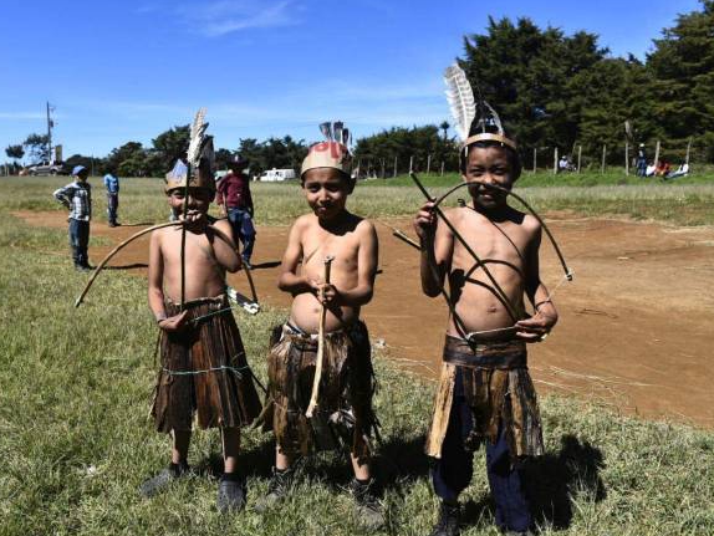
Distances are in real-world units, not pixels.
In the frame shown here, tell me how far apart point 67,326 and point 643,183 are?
90.2ft

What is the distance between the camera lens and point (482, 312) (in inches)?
103

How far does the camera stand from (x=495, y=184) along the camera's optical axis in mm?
2570

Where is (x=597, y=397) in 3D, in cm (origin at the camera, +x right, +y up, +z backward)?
(171, -92, -451)

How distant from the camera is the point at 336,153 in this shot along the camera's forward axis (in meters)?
2.81

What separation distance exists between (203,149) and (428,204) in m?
1.23

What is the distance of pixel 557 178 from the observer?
35.0 metres

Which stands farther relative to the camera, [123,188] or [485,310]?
[123,188]

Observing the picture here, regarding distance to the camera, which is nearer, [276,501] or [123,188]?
[276,501]

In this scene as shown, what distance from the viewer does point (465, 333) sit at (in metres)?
2.62

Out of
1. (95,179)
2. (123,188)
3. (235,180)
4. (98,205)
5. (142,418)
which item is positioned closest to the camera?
(142,418)

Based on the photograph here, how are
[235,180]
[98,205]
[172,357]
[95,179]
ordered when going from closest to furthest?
[172,357], [235,180], [98,205], [95,179]

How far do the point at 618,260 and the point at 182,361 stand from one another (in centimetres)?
907

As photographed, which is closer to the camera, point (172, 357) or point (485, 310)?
point (485, 310)

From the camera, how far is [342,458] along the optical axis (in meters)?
3.57

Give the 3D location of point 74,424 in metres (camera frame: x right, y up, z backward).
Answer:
(-1.69, -0.94, -3.82)

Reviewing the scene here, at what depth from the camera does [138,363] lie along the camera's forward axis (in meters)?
4.99

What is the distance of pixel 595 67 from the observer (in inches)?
1770

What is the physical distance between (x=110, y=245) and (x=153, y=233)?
11292 millimetres

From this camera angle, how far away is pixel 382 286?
8732mm

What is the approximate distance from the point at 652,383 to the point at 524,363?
8.90ft

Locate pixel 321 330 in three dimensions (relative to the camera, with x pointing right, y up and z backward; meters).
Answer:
(-0.15, -0.26, -2.63)

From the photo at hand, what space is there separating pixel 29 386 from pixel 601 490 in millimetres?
3643
